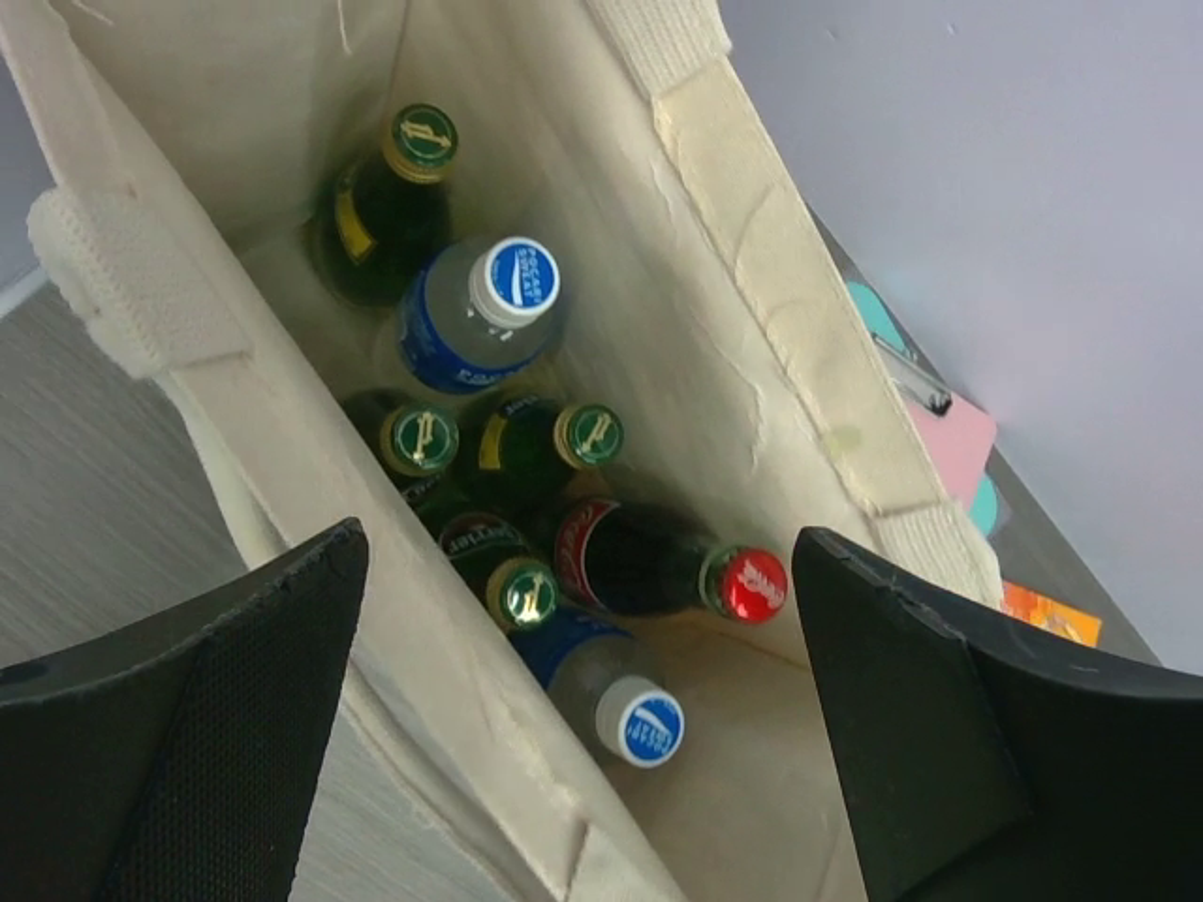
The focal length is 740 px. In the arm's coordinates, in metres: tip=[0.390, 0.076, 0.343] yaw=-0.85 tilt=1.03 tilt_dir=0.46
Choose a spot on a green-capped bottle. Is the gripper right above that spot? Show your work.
Green-capped bottle: at (529, 442)
Where the gripper would land: (375, 532)
Error right in the picture ≈ 0.052 m
Error up in the picture ≈ 0.042 m
Picture right, in the arm's axes = (cos(yaw), sin(yaw)) = (cos(-0.85), sin(-0.85)) = (0.660, -0.751)
Picture up, in the arm's axes = (-sin(yaw), cos(yaw)) = (0.751, 0.660)
Move = error right · picture right + error up · picture up = 0.052 · (0.660, -0.751) + 0.042 · (0.751, 0.660) = (0.066, -0.011) m
Goal = tip + move = (0.390, 0.076) + (0.066, -0.011) = (0.456, 0.065) m
Length of the move = √(0.066² + (-0.011)²) = 0.067 m
Lined up (within 0.02 m)? 0.067 ≥ 0.02, so no
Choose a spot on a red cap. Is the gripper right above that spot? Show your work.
Red cap: at (754, 581)
Where the gripper would land: (375, 532)
Error right in the picture ≈ 0.099 m
Error up in the picture ≈ -0.016 m
Picture right, in the arm's axes = (cos(yaw), sin(yaw)) = (cos(-0.85), sin(-0.85)) = (0.660, -0.751)
Picture up, in the arm's axes = (-sin(yaw), cos(yaw)) = (0.751, 0.660)
Move = error right · picture right + error up · picture up = 0.099 · (0.660, -0.751) + (-0.016) · (0.751, 0.660) = (0.053, -0.085) m
Goal = tip + move = (0.390, 0.076) + (0.053, -0.085) = (0.443, -0.009) m
Length of the move = √(0.053² + (-0.085)²) = 0.100 m
Lined up (within 0.02 m)? 0.100 ≥ 0.02, so no
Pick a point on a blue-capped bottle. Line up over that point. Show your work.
Blue-capped bottle: at (474, 314)
Where the gripper would land: (375, 532)
Error right in the picture ≈ 0.012 m
Error up in the picture ≈ 0.087 m
Picture right, in the arm's axes = (cos(yaw), sin(yaw)) = (cos(-0.85), sin(-0.85)) = (0.660, -0.751)
Picture up, in the arm's axes = (-sin(yaw), cos(yaw)) = (0.751, 0.660)
Move = error right · picture right + error up · picture up = 0.012 · (0.660, -0.751) + 0.087 · (0.751, 0.660) = (0.073, 0.048) m
Goal = tip + move = (0.390, 0.076) + (0.073, 0.048) = (0.463, 0.124) m
Length of the move = √(0.073² + 0.048²) = 0.087 m
Lined up already (within 0.02 m)? 0.087 ≥ 0.02, so no
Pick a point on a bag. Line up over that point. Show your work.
Bag: at (194, 123)
Where the gripper would land: (375, 532)
Error right in the picture ≈ -0.085 m
Error up in the picture ≈ 0.127 m
Picture right, in the arm's axes = (cos(yaw), sin(yaw)) = (cos(-0.85), sin(-0.85)) = (0.660, -0.751)
Picture up, in the arm's axes = (-sin(yaw), cos(yaw)) = (0.751, 0.660)
Move = error right · picture right + error up · picture up = -0.085 · (0.660, -0.751) + 0.127 · (0.751, 0.660) = (0.039, 0.148) m
Goal = tip + move = (0.390, 0.076) + (0.039, 0.148) = (0.429, 0.224) m
Length of the move = √(0.039² + 0.148²) = 0.153 m
Lined up already (within 0.02 m)? 0.153 ≥ 0.02, so no
